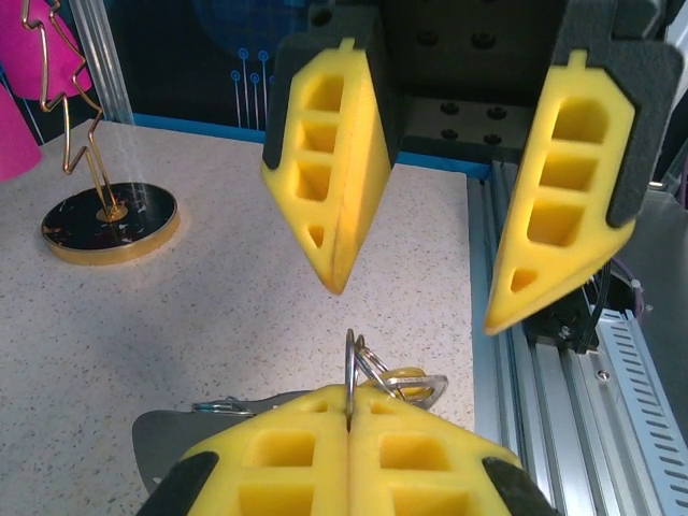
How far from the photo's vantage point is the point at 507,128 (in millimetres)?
146

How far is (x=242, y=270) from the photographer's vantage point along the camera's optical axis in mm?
482

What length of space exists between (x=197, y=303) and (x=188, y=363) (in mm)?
77

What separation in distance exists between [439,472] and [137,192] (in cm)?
59.0

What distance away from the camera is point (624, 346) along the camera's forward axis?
0.422 metres

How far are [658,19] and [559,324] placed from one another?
391 millimetres

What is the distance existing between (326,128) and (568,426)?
35.7 centimetres

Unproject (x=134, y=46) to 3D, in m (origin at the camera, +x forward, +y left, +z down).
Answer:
(0.762, 0.384, -0.387)

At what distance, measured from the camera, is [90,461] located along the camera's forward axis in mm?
310

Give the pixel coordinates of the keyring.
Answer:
(161,435)

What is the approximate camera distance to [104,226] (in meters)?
0.500

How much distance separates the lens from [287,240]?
530 mm

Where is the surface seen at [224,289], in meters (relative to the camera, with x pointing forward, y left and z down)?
(0.458, 0.131, 0.035)

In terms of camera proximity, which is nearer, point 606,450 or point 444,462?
point 444,462

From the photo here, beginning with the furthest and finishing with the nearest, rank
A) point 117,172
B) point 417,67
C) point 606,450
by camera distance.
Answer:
point 117,172 > point 606,450 > point 417,67

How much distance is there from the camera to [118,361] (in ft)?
1.243

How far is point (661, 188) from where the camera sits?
68.0 centimetres
